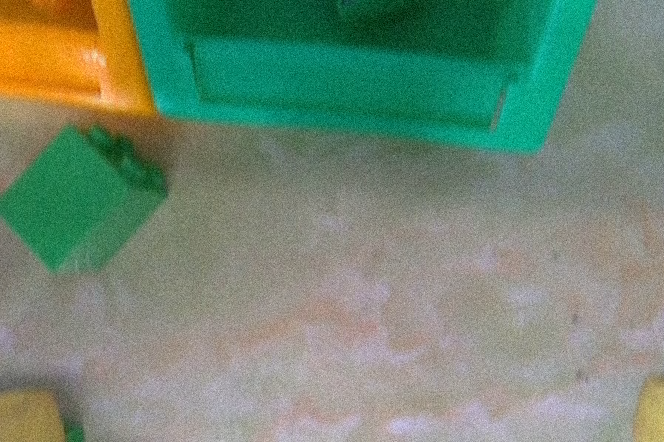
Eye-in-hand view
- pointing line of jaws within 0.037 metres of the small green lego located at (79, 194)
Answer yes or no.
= no
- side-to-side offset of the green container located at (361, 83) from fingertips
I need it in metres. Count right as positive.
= 0.006
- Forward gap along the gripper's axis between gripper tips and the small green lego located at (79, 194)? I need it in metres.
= 0.098
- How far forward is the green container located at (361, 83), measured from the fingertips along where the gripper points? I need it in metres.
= 0.095
